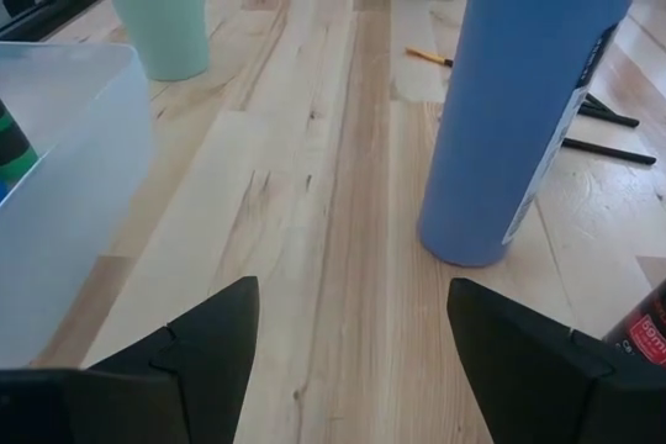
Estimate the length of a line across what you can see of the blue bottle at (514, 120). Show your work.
Actual span ≈ 4.7 cm
Edges: (447, 92), (562, 141)
Span in the image = √((562 - 447)² + (141 - 92)²) = 125 px
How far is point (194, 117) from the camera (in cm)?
30.3
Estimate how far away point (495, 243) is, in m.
0.191
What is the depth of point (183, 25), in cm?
31.7
